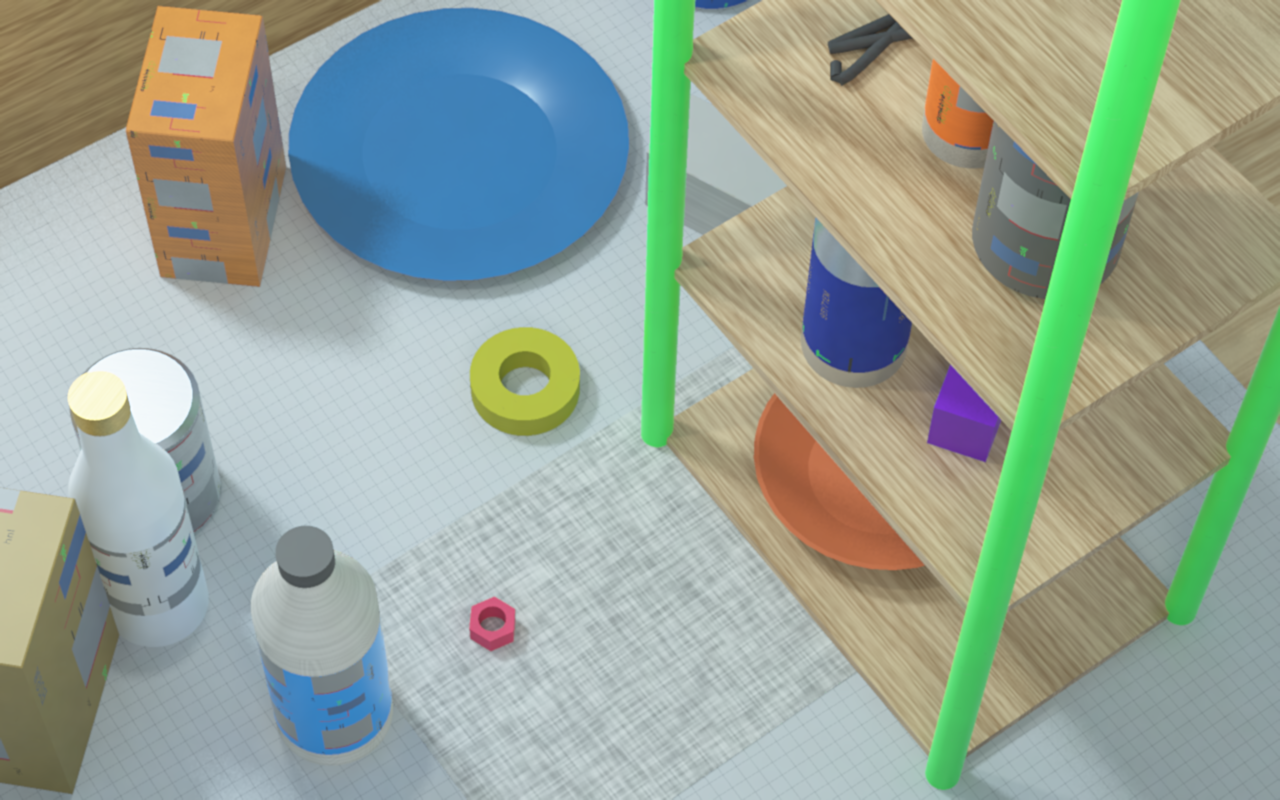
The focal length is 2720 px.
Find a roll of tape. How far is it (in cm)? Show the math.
Location: (534, 406)
Endpoints: (470, 381), (579, 381)
Apparent size = 579 - 470 = 109 px
Real size ≈ 6.7 cm
Distance = focal length * real size / apparent size = 2720 * 6.7 / 109 = 167.2 cm
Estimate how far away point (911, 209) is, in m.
1.307
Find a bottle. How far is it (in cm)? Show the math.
Location: (134, 518)
Endpoints: (84, 524), (181, 489)
Apparent size = sqrt((181 - 84)^2 + (524 - 489)^2) = 103 px
Real size ≈ 5.5 cm
Distance = focal length * real size / apparent size = 2720 * 5.5 / 103 = 145.2 cm
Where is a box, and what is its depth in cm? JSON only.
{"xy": [207, 145], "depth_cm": 159.9}
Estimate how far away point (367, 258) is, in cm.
171.7
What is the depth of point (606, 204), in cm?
174.2
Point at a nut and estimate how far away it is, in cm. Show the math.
Location: (488, 611)
Endpoints: (490, 650), (494, 596)
Apparent size = sqrt((494 - 490)^2 + (650 - 596)^2) = 54 px
Real size ≈ 3.2 cm
Distance = focal length * real size / apparent size = 2720 * 3.2 / 54 = 161.2 cm
